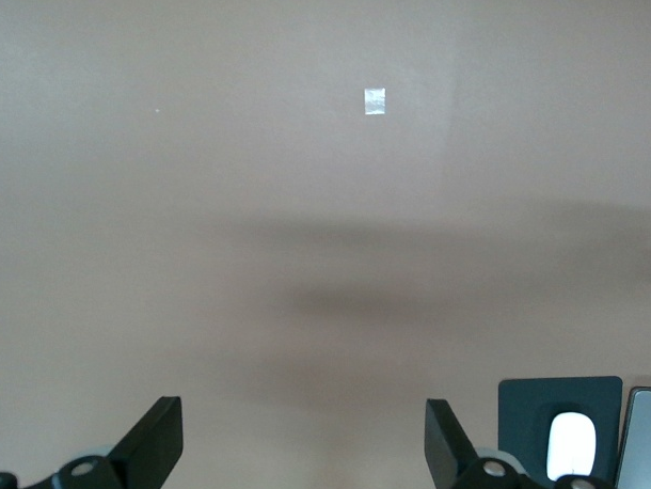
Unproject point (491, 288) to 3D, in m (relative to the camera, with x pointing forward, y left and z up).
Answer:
(0.540, -0.219, -0.058)

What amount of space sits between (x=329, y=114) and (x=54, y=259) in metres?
0.45

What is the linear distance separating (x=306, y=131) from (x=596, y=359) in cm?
48.8

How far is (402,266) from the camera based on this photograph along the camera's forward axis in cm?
54.7

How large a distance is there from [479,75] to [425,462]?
54.1 cm

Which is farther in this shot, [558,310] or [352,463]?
[352,463]

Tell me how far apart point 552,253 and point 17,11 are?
743 mm

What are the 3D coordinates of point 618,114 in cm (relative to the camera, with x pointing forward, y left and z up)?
(47.6, -34.2, 15.2)

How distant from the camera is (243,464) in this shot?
646 millimetres

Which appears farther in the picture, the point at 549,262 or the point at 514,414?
the point at 514,414

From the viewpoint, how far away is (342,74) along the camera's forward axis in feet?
1.65

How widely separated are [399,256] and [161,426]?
1.446ft

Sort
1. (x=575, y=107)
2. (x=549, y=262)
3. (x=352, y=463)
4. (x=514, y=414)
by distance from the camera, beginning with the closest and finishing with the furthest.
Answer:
(x=575, y=107)
(x=549, y=262)
(x=514, y=414)
(x=352, y=463)

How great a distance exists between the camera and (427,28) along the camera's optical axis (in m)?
0.48

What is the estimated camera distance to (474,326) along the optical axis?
0.55 m

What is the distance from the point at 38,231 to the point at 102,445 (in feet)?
1.18

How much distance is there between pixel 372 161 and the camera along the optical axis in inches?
20.53

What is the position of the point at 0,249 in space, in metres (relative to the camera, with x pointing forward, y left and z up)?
(0.610, 0.479, -0.007)

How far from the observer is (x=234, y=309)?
58.8 centimetres

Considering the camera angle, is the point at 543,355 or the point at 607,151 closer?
the point at 607,151

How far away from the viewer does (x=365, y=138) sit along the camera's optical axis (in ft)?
1.69

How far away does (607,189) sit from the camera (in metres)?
0.50

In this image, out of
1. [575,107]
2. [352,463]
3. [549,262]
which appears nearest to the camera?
[575,107]
